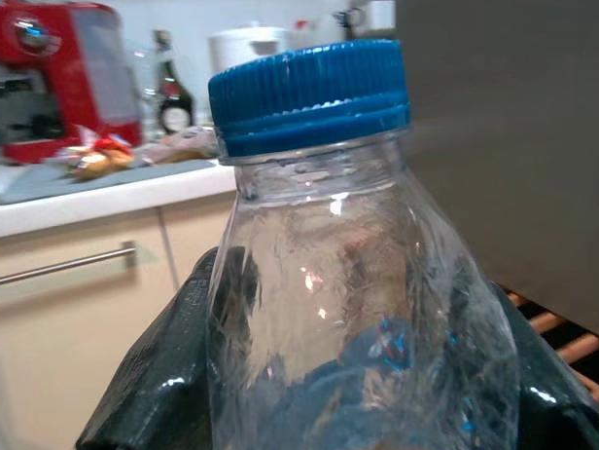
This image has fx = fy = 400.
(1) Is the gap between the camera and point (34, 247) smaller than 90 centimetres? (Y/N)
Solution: Y
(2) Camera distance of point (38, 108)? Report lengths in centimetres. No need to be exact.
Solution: Roughly 83 centimetres from the viewpoint.
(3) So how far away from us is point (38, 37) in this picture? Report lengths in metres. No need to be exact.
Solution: Its depth is about 0.75 metres.
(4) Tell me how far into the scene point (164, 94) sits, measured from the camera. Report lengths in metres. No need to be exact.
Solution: About 0.92 metres.
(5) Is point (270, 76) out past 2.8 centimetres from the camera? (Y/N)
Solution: Y
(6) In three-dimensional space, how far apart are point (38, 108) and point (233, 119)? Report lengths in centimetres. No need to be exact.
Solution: I'd say 96 centimetres.
